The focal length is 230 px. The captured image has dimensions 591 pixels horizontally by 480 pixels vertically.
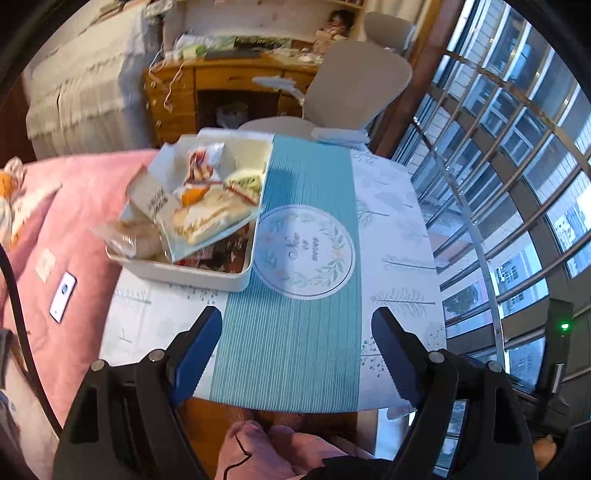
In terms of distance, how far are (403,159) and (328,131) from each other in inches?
21.75

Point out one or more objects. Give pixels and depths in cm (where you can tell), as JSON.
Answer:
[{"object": "wooden desk", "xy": [229, 77], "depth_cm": 92.1}, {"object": "white rectangular tray", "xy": [192, 275], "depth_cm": 30.4}, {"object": "grey chair", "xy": [354, 85], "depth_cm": 73.7}, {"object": "clear-wrapped sandwich cake", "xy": [210, 218]}, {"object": "red-and-white packet", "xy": [201, 164], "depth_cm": 43.2}, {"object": "pink bed", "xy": [74, 236]}]

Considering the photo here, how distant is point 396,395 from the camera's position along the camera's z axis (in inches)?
12.11

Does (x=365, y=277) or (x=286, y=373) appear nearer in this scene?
(x=286, y=373)

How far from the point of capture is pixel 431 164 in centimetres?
71.2

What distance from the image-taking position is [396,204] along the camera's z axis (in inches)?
21.26

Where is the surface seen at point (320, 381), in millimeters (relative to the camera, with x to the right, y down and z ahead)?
(41, 203, 309)

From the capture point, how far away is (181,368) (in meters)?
0.068

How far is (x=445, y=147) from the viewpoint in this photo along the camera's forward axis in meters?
0.619

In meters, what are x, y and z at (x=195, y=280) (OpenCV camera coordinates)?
(-0.150, 0.046, 0.323)

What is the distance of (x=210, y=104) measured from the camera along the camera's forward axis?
1.236m

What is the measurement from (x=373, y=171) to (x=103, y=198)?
871 millimetres

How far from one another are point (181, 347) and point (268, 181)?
47.1 centimetres

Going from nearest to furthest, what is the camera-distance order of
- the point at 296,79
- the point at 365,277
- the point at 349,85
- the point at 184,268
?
the point at 184,268 → the point at 365,277 → the point at 349,85 → the point at 296,79

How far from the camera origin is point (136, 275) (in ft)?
1.089

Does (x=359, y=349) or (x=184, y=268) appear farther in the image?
(x=359, y=349)

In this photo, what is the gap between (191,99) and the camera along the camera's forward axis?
3.325ft

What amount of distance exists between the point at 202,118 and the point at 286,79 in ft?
2.077
